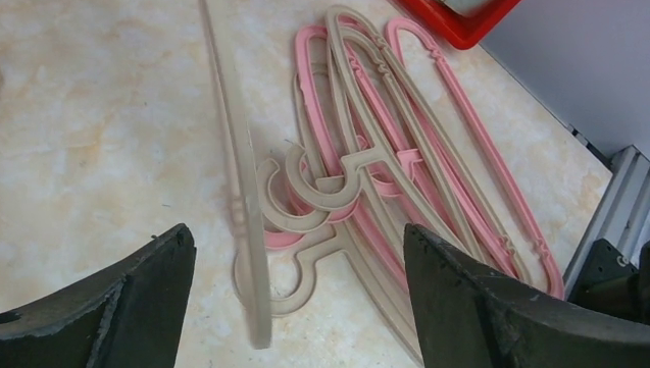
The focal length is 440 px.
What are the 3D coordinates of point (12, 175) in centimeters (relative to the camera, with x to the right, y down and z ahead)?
(-26.4, -0.7, 35.4)

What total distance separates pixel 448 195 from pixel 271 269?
213 mm

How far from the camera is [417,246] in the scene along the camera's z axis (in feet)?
0.440

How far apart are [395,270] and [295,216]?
117 millimetres

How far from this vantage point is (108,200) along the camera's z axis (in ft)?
1.239

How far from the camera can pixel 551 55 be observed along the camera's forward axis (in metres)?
0.709

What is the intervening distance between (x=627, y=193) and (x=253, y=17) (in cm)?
58.2

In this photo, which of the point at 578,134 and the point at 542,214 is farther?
the point at 578,134

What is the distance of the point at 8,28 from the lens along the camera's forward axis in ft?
1.325

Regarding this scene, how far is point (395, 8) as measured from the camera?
0.641 metres

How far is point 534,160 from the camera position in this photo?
61.8 cm

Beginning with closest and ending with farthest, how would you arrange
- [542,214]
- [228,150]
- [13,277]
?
[13,277], [228,150], [542,214]

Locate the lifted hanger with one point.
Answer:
(226,117)

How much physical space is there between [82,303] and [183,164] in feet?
1.157

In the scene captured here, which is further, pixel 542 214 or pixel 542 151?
pixel 542 151

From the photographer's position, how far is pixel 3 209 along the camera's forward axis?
34.2 cm

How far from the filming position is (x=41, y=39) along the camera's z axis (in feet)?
1.353

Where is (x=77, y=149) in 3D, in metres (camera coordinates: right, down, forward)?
(-0.225, -0.031, 0.384)
